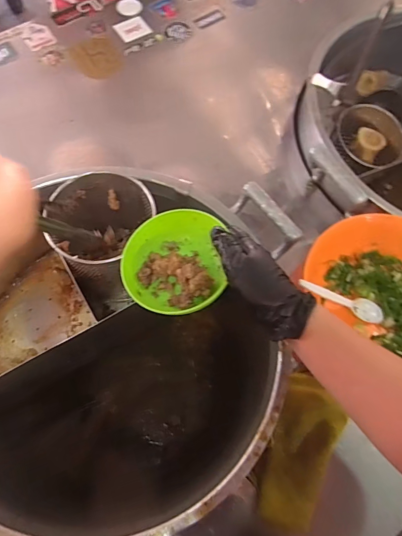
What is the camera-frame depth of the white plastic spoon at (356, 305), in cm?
47.8
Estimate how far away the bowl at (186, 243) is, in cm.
43.9
